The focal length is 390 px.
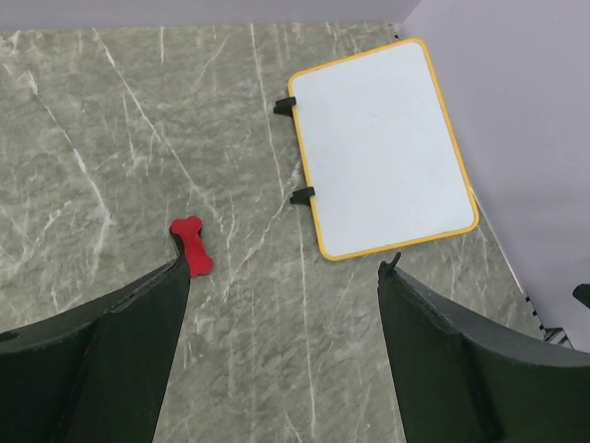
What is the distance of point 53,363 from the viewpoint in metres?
0.069

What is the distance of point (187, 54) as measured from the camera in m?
0.569

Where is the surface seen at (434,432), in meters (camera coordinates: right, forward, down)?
(0.031, 0.086, 0.047)

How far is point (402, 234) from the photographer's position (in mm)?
514

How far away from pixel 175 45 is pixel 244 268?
1.114 feet

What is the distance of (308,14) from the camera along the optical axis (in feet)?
2.249

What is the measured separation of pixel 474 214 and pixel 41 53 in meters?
0.578

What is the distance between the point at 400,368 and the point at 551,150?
718 millimetres

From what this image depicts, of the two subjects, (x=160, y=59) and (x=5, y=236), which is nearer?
(x=5, y=236)

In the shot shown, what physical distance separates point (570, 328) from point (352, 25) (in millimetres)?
722

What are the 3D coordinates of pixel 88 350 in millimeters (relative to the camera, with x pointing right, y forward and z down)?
(-43, 80, 27)

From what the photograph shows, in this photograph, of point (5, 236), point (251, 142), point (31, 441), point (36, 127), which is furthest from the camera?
point (251, 142)

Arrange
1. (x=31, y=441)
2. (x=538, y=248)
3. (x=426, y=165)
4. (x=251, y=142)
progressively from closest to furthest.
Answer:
(x=31, y=441) < (x=426, y=165) < (x=251, y=142) < (x=538, y=248)

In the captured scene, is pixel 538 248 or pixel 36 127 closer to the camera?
pixel 36 127

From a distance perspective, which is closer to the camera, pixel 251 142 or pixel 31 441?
pixel 31 441

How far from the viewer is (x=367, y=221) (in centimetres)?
53.0

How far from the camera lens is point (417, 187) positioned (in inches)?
20.56

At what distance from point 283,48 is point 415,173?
0.318 meters

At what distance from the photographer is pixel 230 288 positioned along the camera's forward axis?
491 mm

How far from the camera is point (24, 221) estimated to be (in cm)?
41.5

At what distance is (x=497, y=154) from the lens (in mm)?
754

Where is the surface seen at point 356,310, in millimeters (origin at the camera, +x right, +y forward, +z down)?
(89, 561, 128)

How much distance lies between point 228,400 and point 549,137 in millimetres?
668
